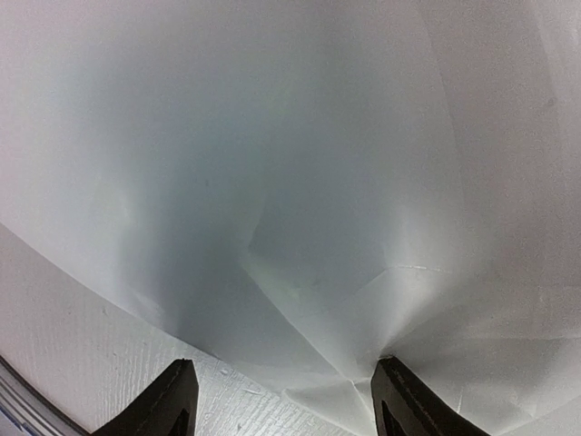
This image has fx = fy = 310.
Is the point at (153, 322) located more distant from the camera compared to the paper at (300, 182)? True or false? true
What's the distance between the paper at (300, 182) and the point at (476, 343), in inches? 3.1
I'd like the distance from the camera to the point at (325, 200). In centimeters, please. 8.3
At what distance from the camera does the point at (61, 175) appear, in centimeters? 10.0
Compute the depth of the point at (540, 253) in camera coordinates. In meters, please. 0.073
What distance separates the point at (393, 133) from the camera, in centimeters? 7.5
